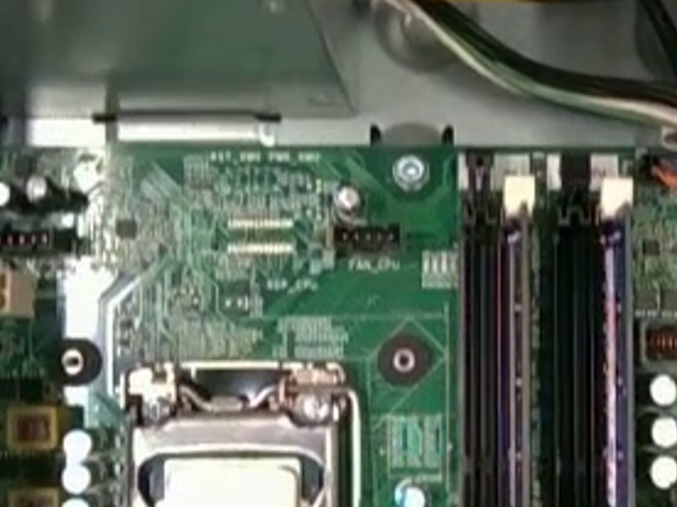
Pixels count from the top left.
What's the depth of the surface at (x=533, y=427) in this frame? Answer in cm. Tell me briefly.
Looks like 21.2 centimetres.
What's the depth to the surface at (x=35, y=407)? Answer in cm. Tell me briefly.
I'd estimate 22.6 centimetres.
What's the camera depth reading for the surface at (x=540, y=400)? Answer in cm. Tell me briefly.
21.3 centimetres from the camera.
From where this photo was taken, how far away is the surface at (x=636, y=118)? Answer in cm. Tell me briefly.
Somewhere near 21.8 centimetres.
The surface at (x=533, y=427) from the surface at (x=540, y=400), distance? Answer in cm. Tell me briefly.
About 0.6 centimetres, straight-line.
What is the distance between the surface at (x=597, y=94) and the surface at (x=636, y=118), measured point to point? Answer in cm. Tell me briefly.
About 1.1 centimetres, straight-line.
Less than 30 centimetres between the lens and the surface at (x=545, y=23)?
yes
